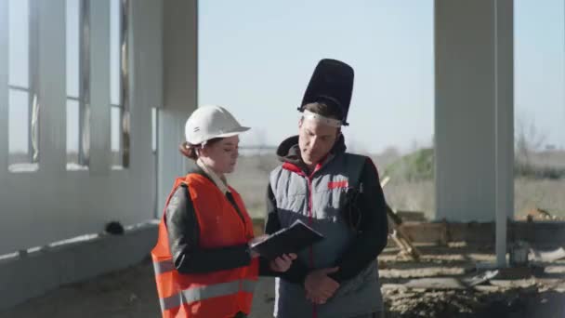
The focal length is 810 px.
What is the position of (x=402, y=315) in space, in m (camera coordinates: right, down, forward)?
(1.08, 1.40, 7.21)

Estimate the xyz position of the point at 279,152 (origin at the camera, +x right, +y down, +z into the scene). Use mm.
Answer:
(-13, -24, 3236)

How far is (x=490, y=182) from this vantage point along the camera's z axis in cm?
1293

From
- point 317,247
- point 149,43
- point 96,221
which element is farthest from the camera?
point 149,43

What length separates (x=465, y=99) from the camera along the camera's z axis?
13055 mm

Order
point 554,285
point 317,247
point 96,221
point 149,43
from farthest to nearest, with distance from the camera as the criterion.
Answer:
point 149,43 → point 96,221 → point 554,285 → point 317,247

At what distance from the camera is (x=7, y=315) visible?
23.6 ft

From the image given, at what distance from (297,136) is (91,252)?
674cm

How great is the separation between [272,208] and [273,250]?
0.30 m

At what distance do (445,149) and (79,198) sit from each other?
20.7 feet

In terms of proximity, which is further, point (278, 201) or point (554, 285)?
point (554, 285)

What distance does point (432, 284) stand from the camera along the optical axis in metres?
8.45

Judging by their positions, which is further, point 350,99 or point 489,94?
point 489,94

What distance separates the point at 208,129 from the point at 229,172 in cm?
18

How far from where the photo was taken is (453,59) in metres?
13.1

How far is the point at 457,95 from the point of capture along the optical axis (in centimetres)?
1307

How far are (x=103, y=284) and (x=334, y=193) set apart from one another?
661cm

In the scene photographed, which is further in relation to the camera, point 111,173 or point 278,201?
point 111,173

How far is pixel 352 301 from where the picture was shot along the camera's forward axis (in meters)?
2.99

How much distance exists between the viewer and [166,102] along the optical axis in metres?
12.9

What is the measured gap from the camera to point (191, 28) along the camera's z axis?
12.9 m

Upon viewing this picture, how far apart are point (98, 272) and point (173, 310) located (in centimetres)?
707

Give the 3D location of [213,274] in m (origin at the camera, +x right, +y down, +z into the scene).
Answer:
(-0.25, 0.42, 2.91)
